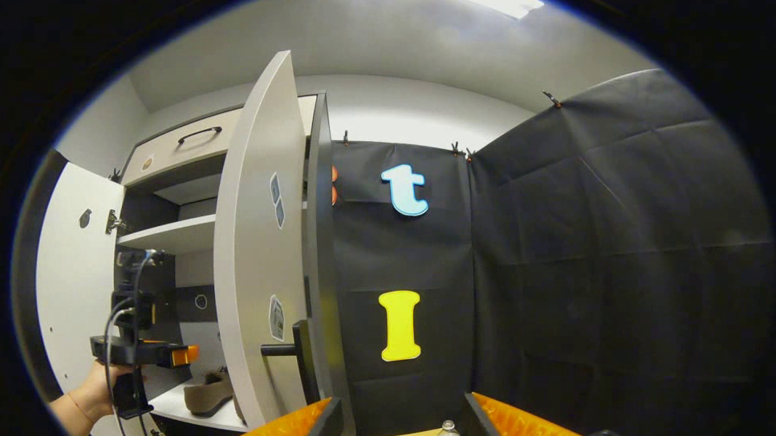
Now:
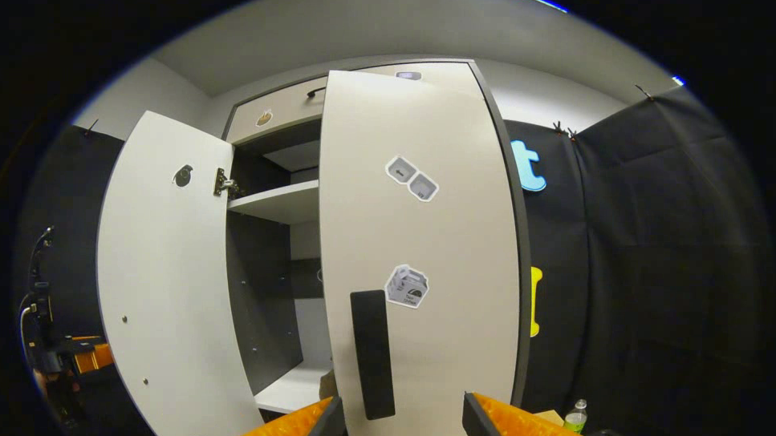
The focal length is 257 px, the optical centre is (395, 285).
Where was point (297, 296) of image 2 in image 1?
[182, 319]
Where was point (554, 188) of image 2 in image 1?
[438, 211]
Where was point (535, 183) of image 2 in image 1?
[415, 208]
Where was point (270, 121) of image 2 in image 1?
[151, 166]
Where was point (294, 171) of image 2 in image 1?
[182, 204]
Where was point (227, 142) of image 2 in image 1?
[120, 184]
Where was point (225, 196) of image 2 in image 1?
[115, 234]
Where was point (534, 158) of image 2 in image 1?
[419, 181]
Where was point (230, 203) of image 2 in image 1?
[119, 239]
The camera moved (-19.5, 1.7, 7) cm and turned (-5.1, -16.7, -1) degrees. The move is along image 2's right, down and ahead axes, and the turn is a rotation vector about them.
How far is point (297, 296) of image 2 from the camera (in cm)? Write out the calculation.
Same point in image 1: (182, 319)
Lens distortion: too large to triangulate
Estimated depth ≈ 69.2 cm
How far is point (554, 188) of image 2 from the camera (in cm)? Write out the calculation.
Same point in image 1: (438, 211)
Lens distortion: too large to triangulate
Estimated depth ≈ 92.8 cm
